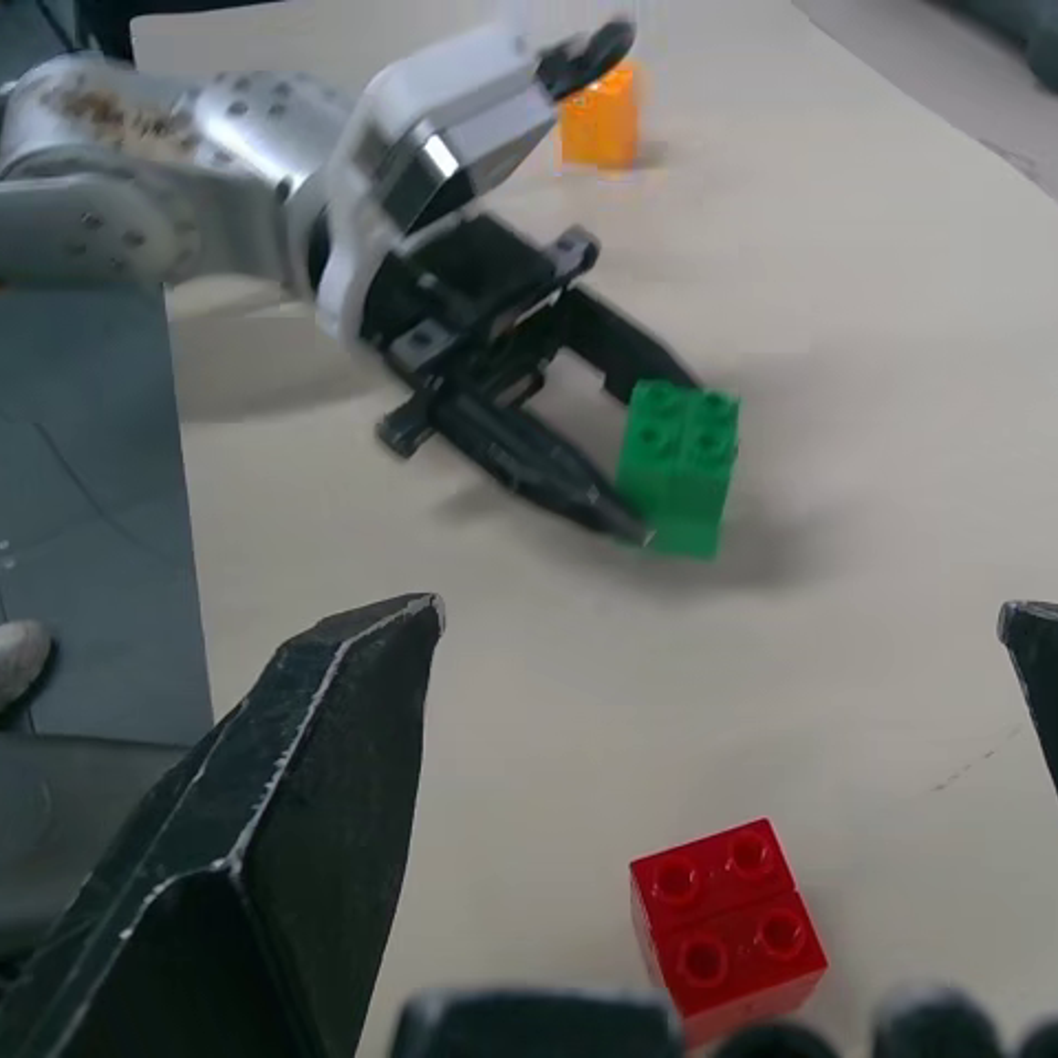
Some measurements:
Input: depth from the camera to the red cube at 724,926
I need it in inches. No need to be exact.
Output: 7 in.
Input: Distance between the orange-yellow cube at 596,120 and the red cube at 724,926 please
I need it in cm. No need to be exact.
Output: 36 cm.
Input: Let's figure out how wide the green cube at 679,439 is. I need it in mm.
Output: 30 mm.
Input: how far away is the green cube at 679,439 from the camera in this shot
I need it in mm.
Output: 240 mm.
